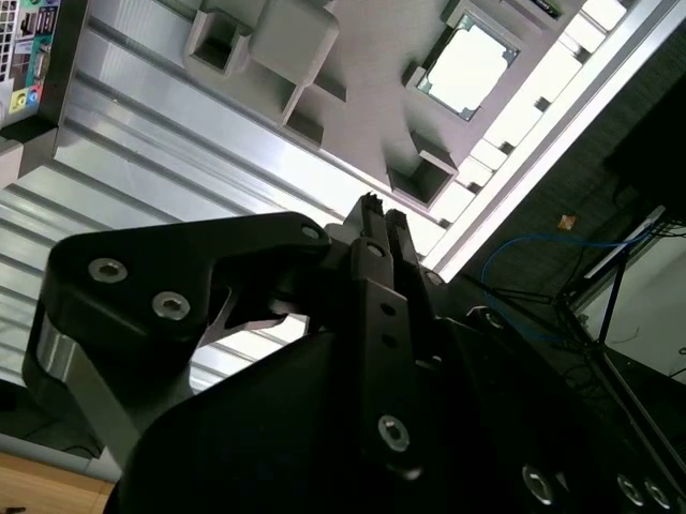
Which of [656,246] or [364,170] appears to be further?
[656,246]

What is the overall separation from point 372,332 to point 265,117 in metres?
0.271

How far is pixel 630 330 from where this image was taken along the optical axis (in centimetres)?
135.3

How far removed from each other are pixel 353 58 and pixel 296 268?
0.231 metres

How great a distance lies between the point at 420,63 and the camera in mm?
297

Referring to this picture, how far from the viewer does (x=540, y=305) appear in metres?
1.456

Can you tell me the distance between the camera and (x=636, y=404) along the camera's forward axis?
101.5 cm

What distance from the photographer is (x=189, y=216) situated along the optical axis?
36.6 centimetres

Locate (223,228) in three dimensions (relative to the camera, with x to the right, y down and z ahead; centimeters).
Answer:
(-2.8, -0.6, 10.1)

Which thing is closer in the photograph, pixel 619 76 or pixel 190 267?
pixel 190 267

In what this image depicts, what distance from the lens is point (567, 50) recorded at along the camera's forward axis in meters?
0.296

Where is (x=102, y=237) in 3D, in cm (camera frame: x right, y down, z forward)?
(-4.6, -0.3, 8.1)

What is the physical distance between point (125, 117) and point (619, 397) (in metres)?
1.214

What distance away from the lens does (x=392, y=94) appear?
0.308 metres

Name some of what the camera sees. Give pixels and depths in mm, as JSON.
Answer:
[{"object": "cpu", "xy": [467, 67], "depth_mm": 283}]

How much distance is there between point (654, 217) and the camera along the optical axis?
101.7 centimetres

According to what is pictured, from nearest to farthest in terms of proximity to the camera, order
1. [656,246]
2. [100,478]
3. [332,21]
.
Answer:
[332,21]
[100,478]
[656,246]
